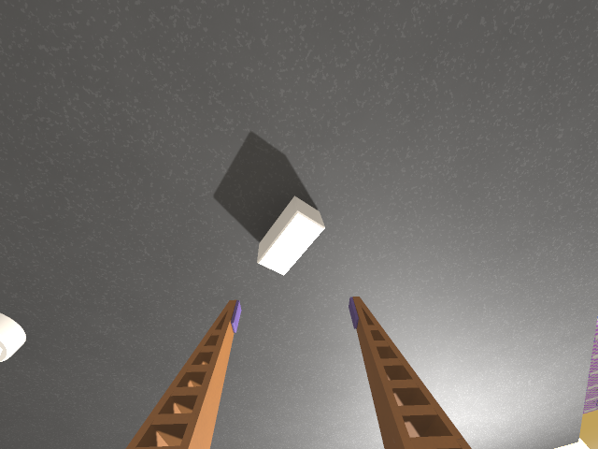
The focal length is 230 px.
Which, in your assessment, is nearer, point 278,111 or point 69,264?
point 278,111

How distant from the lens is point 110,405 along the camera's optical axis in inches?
15.30

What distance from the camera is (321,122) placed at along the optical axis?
7.67 inches

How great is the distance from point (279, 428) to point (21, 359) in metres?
0.468

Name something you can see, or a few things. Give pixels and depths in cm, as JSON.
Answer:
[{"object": "block", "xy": [290, 236], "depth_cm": 20.7}]

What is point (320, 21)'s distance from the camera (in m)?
0.162

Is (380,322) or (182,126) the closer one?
(182,126)

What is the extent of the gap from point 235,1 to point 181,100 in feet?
0.253

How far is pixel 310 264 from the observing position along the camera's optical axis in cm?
27.2

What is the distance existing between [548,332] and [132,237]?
2.153 feet

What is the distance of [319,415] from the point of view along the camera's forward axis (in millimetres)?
480

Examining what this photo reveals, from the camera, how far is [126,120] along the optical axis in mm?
182

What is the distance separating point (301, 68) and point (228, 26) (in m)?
0.057

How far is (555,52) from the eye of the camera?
0.184 meters

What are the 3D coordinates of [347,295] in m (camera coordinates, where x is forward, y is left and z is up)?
(0.304, -0.065, -0.095)

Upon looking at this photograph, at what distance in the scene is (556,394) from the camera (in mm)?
534

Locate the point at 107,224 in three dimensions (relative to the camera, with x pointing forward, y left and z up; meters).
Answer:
(0.224, 0.190, 0.000)

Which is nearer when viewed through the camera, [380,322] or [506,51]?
[506,51]
